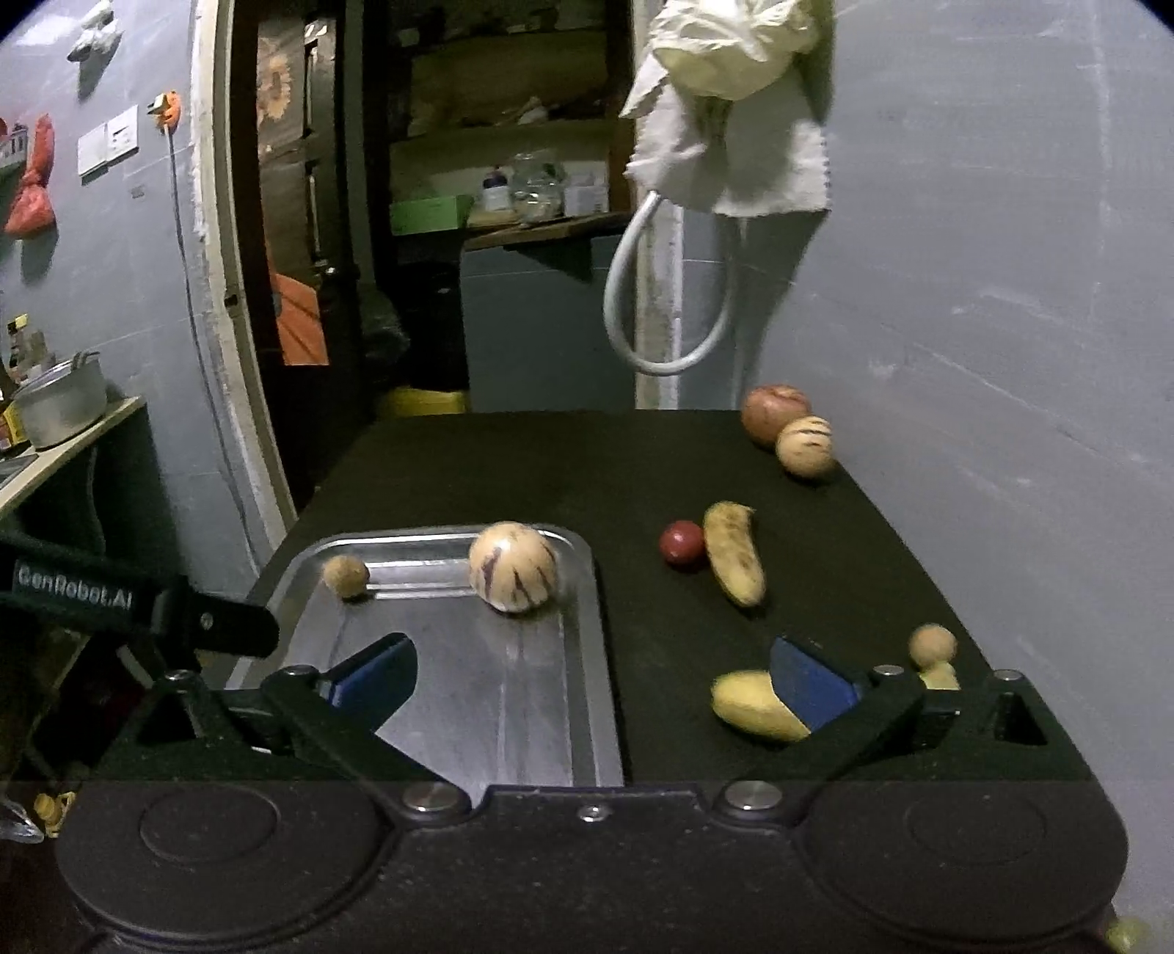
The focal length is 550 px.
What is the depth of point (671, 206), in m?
0.698
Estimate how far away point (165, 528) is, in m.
0.905
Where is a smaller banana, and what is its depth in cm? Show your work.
Position in the image: (735, 564)
Edges: (709, 558), (755, 550)
Size in the image = √((755 - 709)² + (558 - 550)²) = 47 px
Real size ≈ 2.8 cm
Depth = focal length × real size / size in the image = 550 × 2.8 / 47 = 32.8 cm
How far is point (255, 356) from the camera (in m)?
0.827
